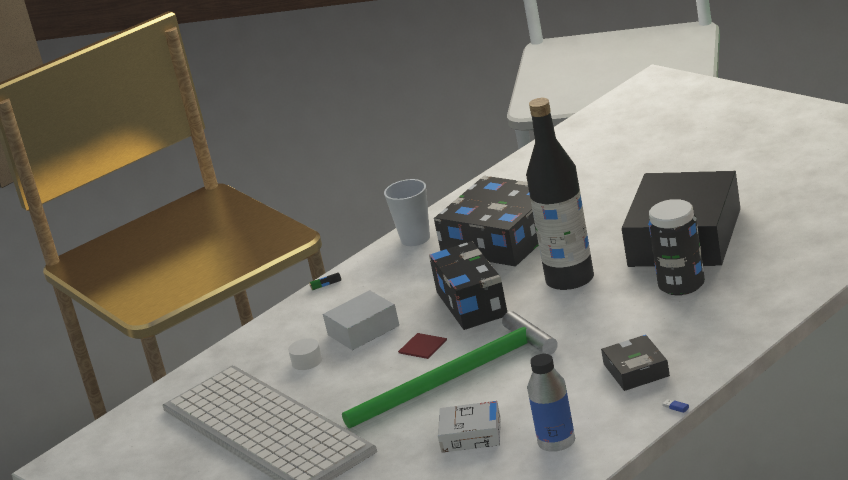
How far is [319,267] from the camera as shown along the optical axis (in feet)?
13.001

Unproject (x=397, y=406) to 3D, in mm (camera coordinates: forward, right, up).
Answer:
(2895, -38, -238)

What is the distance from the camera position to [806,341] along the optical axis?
13.594ft

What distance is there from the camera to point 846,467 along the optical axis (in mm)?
3747

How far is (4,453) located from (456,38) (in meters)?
2.118

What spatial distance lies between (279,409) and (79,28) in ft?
12.443

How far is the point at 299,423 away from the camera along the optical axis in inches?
113.05

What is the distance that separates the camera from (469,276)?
3.044m

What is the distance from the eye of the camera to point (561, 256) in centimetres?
306.7

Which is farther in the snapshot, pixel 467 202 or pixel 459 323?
pixel 467 202

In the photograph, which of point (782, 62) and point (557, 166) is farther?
point (782, 62)

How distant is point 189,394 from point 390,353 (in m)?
0.304

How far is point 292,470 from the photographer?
2.770 metres

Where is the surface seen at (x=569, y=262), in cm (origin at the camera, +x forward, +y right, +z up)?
(307.2, 22.1, -3.4)

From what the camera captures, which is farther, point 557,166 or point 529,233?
point 529,233

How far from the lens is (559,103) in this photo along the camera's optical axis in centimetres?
427.4

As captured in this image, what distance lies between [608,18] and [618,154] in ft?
7.903
